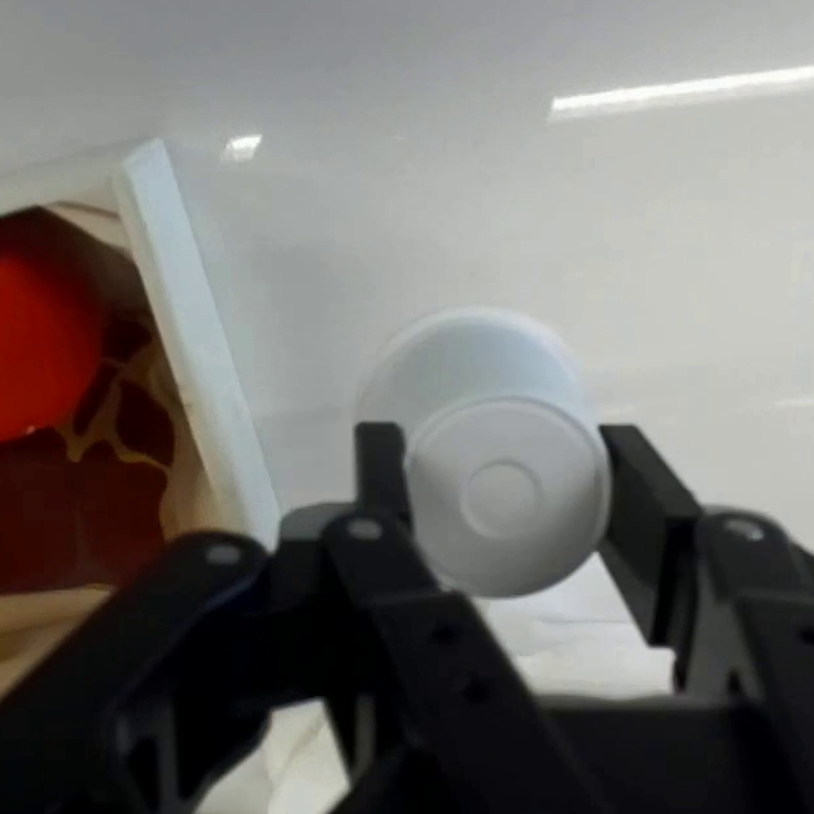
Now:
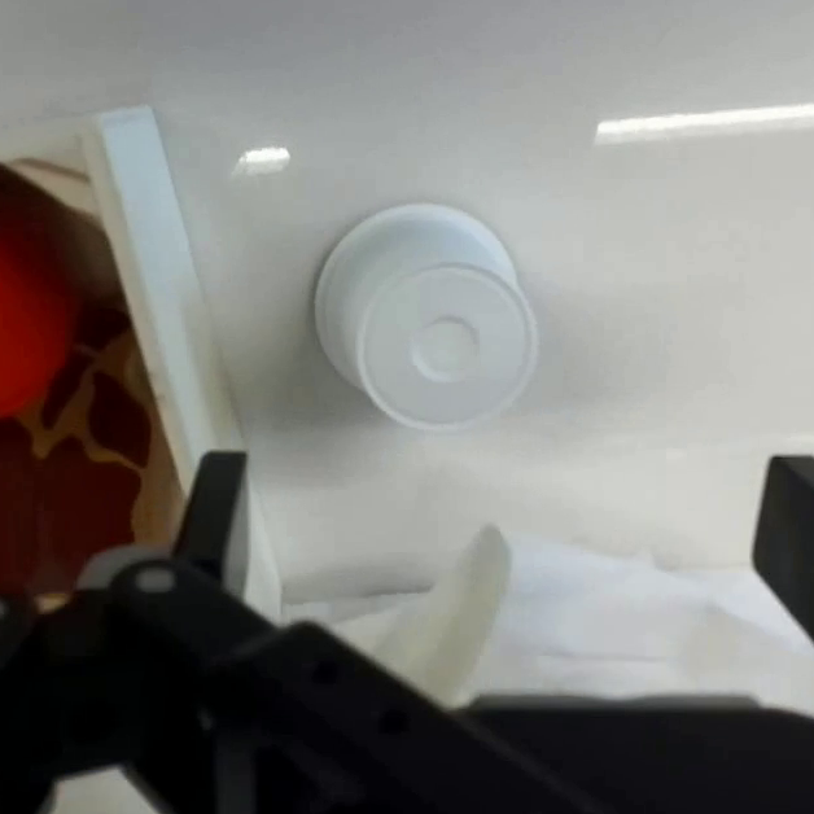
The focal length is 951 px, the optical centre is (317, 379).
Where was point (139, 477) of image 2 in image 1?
[165, 475]
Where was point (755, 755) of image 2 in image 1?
on the gripper
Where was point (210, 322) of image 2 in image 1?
[224, 331]
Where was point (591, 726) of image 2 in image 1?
on the gripper
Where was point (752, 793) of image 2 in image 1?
on the gripper
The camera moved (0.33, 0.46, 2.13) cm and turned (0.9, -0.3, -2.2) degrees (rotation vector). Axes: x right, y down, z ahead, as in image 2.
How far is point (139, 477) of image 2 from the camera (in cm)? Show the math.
Match in image 1: (165, 475)
Lens distortion: small
Corrected for the turn = (165, 475) rotated by (-0.9, 0.3, 2.2) degrees = (166, 484)
Disparity in x = 166 - 139 = 27 px
Pixels from centre = 166 - 317 = -151 px
Depth = (focal length * move right - pixels from centre * move ahead) / disparity = (951 * 0.33 - (-151) * 2.13) / 27 = (313.83 - (-321.63)) / 27 = 635.46 / 27 = 23.5 cm
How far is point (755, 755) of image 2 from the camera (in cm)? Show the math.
Match in image 1: it moves with the camera, so can't triangulate
Depth by eye ~ 8.9 cm
